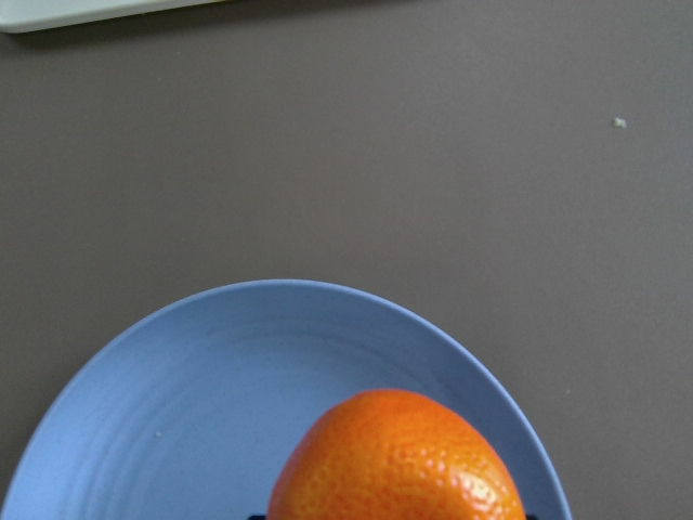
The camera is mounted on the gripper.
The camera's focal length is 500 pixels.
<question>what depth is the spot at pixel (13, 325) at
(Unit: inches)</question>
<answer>Roughly 10.0 in.</answer>
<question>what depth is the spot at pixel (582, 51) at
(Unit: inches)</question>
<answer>Roughly 10.3 in.</answer>
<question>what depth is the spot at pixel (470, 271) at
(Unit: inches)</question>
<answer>Roughly 9.5 in.</answer>
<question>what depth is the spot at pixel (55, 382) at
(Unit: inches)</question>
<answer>Roughly 9.7 in.</answer>
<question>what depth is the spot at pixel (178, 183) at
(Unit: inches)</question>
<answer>Roughly 10.4 in.</answer>
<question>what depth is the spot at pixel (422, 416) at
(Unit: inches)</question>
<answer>Roughly 5.4 in.</answer>
